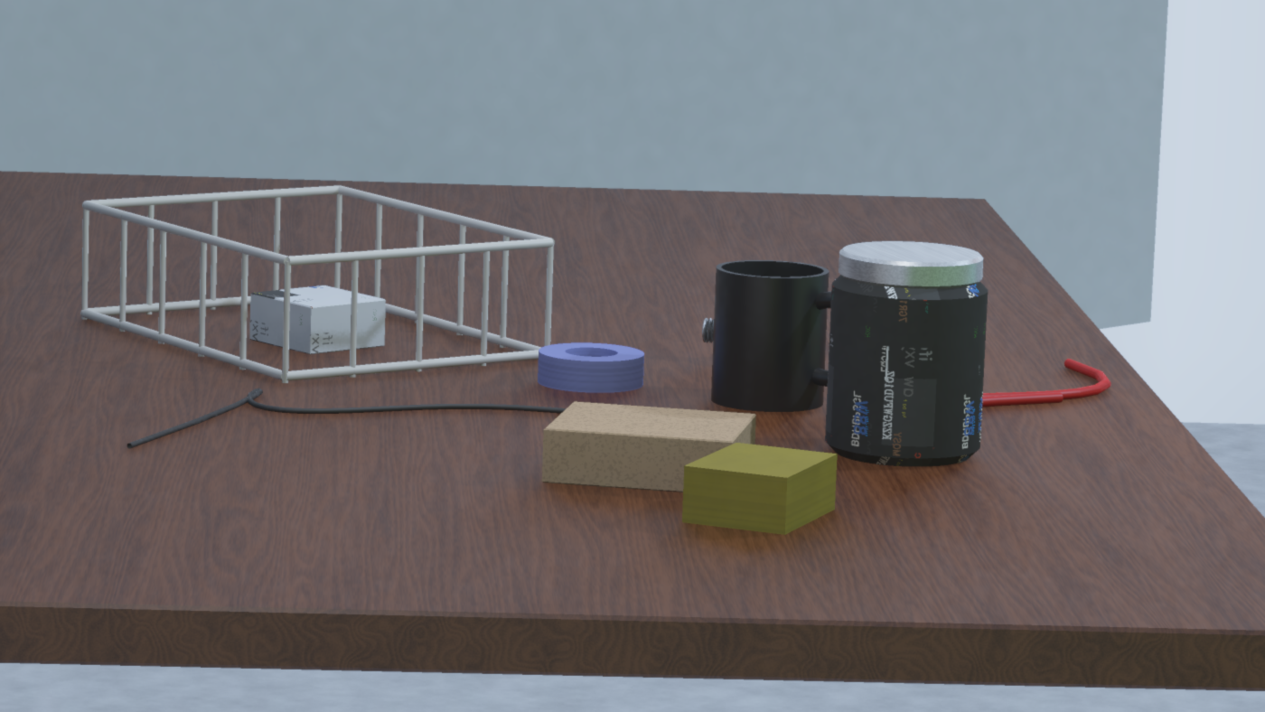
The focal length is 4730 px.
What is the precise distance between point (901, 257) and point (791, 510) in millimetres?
233

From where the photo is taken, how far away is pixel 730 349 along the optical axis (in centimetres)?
278.6

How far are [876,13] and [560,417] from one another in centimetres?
511.1

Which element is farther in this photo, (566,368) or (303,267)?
(303,267)

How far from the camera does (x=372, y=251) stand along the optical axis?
2.841 m

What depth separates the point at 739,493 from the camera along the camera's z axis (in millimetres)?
2450

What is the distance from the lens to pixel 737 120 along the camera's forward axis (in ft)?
24.425

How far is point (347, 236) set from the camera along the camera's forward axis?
340.4cm

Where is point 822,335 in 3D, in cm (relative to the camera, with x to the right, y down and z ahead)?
(11.2, -1.2, 279.6)

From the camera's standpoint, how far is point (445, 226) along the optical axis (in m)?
3.469

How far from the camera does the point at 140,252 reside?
3.295 m

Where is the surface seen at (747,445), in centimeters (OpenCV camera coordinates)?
(6.1, 4.7, 252.2)

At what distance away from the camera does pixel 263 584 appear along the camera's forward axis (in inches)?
90.08

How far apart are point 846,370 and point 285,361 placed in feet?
1.222

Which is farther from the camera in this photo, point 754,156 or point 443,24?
point 754,156

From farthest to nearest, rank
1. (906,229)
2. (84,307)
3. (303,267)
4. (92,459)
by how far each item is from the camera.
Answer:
1. (906,229)
2. (303,267)
3. (84,307)
4. (92,459)

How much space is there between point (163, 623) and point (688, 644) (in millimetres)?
249
